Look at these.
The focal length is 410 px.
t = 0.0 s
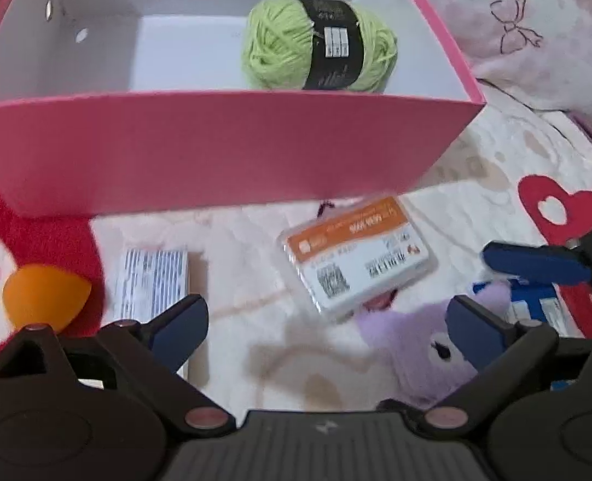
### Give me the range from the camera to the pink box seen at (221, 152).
From where the picture was taken, the pink box seen at (221, 152) is about 8.3in away.

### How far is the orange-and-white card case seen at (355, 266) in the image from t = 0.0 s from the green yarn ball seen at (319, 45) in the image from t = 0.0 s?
Going straight from the orange-and-white card case seen at (355, 266) in the image from t = 0.0 s to the green yarn ball seen at (319, 45) in the image from t = 0.0 s covers 6.2in.

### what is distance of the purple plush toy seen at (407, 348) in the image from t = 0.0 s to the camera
The image puts the purple plush toy seen at (407, 348) in the image from t = 0.0 s at a depth of 9.2in.

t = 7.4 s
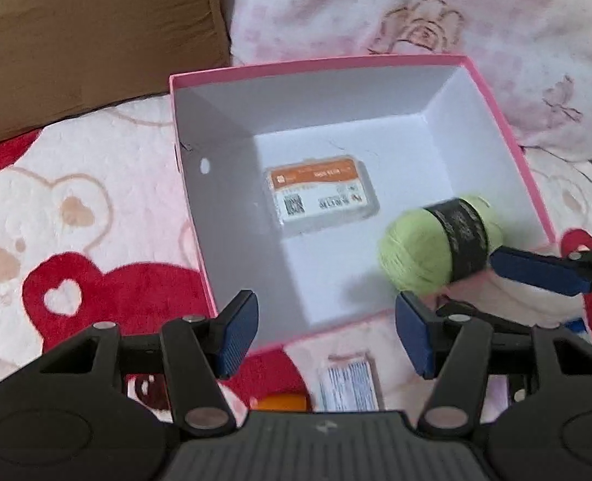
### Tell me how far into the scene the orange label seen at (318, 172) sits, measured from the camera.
The orange label seen at (318, 172) lies at roughly 14.4in from the camera.

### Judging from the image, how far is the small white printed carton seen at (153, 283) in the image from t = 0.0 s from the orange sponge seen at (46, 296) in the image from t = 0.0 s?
The segment joining the small white printed carton seen at (153, 283) in the image from t = 0.0 s and the orange sponge seen at (46, 296) in the image from t = 0.0 s has a length of 2.5in.

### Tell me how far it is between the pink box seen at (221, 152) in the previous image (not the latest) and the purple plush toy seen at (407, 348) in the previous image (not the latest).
Between the pink box seen at (221, 152) in the previous image (not the latest) and the purple plush toy seen at (407, 348) in the previous image (not the latest), the distance is 6.2in.

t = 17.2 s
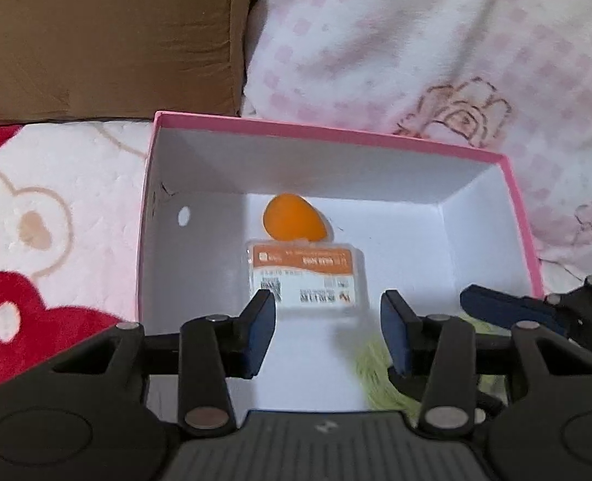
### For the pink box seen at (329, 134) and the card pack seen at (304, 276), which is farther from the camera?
Of the pair the pink box seen at (329, 134) and the card pack seen at (304, 276), the one farther out is the card pack.

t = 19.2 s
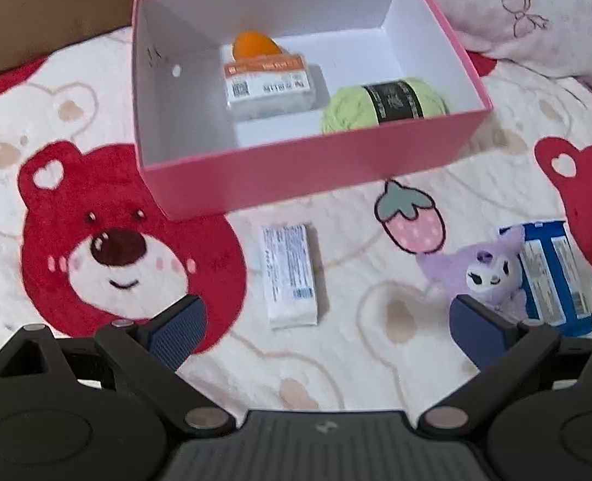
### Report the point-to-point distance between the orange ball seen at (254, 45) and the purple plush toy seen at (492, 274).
The purple plush toy seen at (492, 274) lies at a distance from the orange ball seen at (254, 45) of about 13.1in.

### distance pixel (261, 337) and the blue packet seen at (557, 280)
A straight line from pixel (261, 337) to the blue packet seen at (557, 280) would be 12.0in long.

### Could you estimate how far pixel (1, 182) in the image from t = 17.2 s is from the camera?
The image puts pixel (1, 182) in the image from t = 17.2 s at a depth of 11.4in.

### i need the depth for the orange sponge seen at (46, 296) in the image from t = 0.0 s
Looking through the camera, the orange sponge seen at (46, 296) in the image from t = 0.0 s is about 7.6in away.

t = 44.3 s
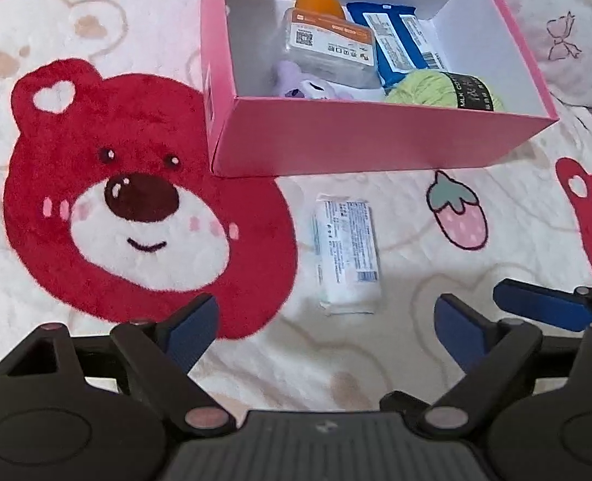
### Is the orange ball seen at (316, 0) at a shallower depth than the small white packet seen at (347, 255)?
no

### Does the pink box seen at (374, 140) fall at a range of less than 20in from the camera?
yes

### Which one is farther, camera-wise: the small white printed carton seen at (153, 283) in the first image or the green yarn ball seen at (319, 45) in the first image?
Of the pair the small white printed carton seen at (153, 283) in the first image and the green yarn ball seen at (319, 45) in the first image, the one farther out is the green yarn ball.

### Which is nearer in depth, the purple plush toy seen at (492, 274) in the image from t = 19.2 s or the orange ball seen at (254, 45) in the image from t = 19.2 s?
Between the purple plush toy seen at (492, 274) in the image from t = 19.2 s and the orange ball seen at (254, 45) in the image from t = 19.2 s, the lens is nearest to the purple plush toy.

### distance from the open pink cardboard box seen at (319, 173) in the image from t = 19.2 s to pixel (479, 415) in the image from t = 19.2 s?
The actual distance between the open pink cardboard box seen at (319, 173) in the image from t = 19.2 s and pixel (479, 415) in the image from t = 19.2 s is close to 11.7in.

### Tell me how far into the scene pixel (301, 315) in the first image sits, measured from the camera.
In camera coordinates, pixel (301, 315) in the first image has a depth of 9.8in.

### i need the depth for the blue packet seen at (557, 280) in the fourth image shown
The blue packet seen at (557, 280) in the fourth image shown sits 14.1in from the camera.

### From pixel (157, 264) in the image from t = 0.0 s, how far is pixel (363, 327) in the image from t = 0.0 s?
The real-world distance between pixel (157, 264) in the image from t = 0.0 s and pixel (363, 327) in the image from t = 0.0 s is approximately 5.1in.

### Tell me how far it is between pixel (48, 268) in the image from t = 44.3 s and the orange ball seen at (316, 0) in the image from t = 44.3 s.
The straight-line distance between pixel (48, 268) in the image from t = 44.3 s and the orange ball seen at (316, 0) in the image from t = 44.3 s is 13.1in.

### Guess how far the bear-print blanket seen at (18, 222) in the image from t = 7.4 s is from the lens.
The distance from the camera to the bear-print blanket seen at (18, 222) in the image from t = 7.4 s is 12.7in.

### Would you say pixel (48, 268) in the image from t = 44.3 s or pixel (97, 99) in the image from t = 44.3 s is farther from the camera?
Ranking pixel (48, 268) in the image from t = 44.3 s and pixel (97, 99) in the image from t = 44.3 s by depth, the farther comes out as pixel (97, 99) in the image from t = 44.3 s.

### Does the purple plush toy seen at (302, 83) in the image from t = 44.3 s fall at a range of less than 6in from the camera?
no

